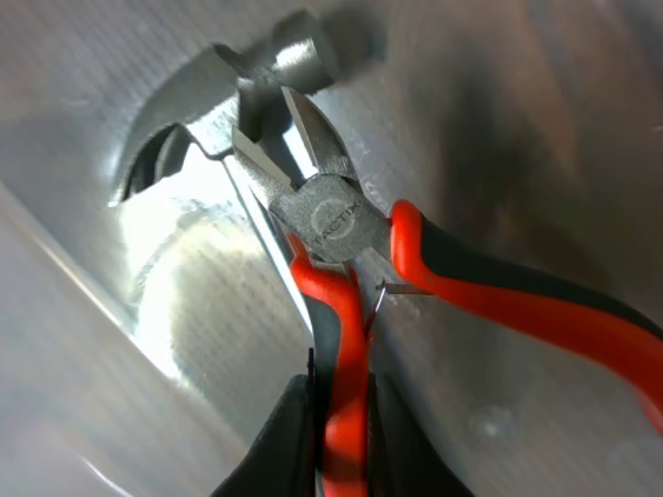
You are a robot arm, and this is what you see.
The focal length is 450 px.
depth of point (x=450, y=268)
8 cm
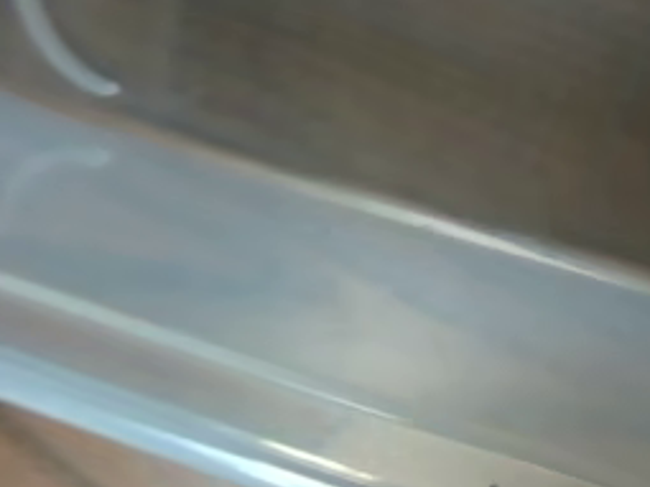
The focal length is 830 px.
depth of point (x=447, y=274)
18 cm
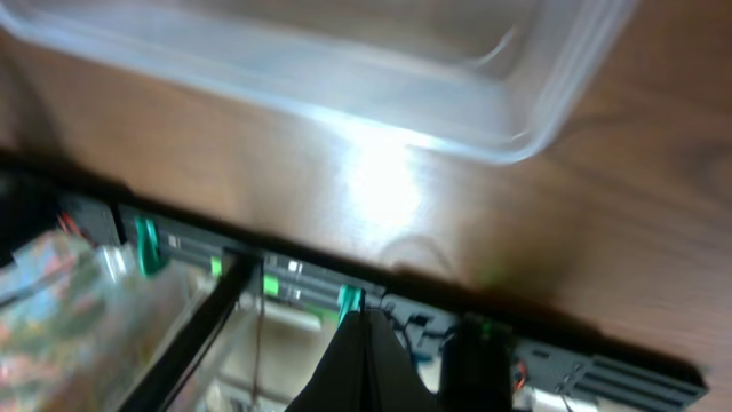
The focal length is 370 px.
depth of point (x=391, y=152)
30 cm
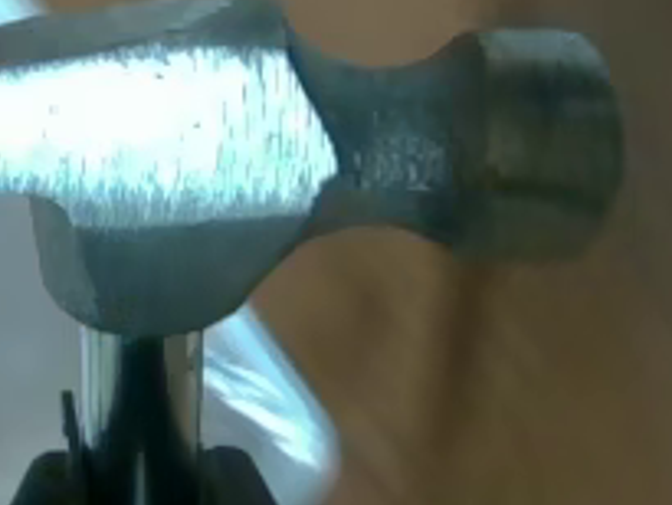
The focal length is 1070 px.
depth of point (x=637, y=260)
47 cm
